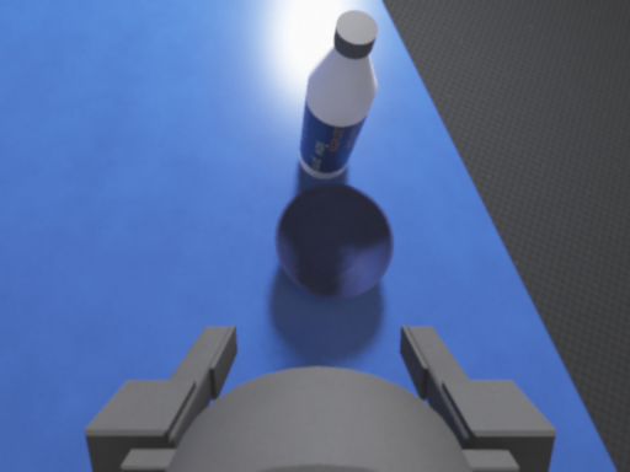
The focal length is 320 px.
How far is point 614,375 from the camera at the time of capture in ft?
3.63

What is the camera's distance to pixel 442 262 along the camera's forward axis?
0.37 m

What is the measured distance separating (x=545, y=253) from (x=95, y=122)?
1405 mm

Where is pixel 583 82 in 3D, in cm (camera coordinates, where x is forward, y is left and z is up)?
(144.7, -120.7, 68.8)

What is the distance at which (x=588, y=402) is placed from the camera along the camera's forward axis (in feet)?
3.52

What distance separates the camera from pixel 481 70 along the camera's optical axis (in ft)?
4.61

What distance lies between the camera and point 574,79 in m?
1.45

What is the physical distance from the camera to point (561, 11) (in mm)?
1553

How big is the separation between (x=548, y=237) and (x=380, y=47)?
1140 mm

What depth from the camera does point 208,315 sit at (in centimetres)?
33.2

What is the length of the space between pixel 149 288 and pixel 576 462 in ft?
1.56

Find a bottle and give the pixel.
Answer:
(338, 96)

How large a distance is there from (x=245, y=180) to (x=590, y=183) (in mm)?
1523

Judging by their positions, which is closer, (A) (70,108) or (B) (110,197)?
(B) (110,197)

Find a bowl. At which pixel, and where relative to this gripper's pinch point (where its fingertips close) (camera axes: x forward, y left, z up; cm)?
(334, 241), offset (21.0, -2.0, 4.2)

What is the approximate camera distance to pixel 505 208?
123.6 cm

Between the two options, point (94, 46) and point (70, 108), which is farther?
point (94, 46)

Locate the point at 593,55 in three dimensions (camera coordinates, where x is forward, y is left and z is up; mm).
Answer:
(1497, -1295, 838)
